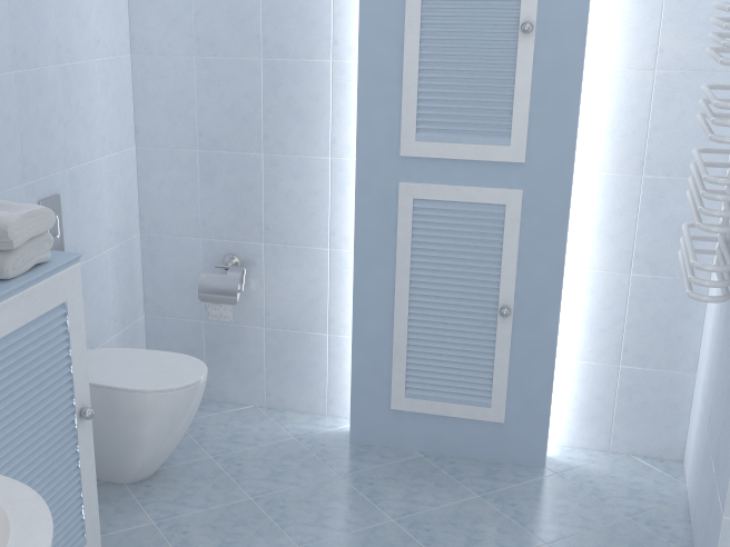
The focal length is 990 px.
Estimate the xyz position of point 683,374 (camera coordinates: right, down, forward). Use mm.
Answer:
(1091, 347, 3431)

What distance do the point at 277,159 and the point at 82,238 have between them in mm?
746

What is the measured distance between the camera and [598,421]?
11.6 feet

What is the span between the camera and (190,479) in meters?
3.27

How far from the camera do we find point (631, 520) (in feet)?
10.2

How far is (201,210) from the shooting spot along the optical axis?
3.70m

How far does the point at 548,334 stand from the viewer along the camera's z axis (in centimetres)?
330

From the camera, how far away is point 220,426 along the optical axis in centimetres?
368

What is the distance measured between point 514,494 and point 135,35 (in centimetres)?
209

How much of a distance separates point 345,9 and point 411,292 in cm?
98

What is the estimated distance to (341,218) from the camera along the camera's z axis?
357cm

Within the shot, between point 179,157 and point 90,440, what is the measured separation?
4.40 feet

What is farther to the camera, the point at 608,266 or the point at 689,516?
the point at 608,266

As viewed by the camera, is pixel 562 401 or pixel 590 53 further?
pixel 562 401

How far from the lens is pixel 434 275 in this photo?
10.9 ft

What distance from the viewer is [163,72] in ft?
11.8

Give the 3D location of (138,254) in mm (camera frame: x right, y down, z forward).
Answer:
(-874, -75, 3780)

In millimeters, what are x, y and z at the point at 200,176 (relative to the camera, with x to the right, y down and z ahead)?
(-610, -360, 3661)

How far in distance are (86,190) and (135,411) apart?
0.81 m

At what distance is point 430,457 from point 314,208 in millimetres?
986

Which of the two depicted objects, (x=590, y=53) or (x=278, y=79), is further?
(x=278, y=79)
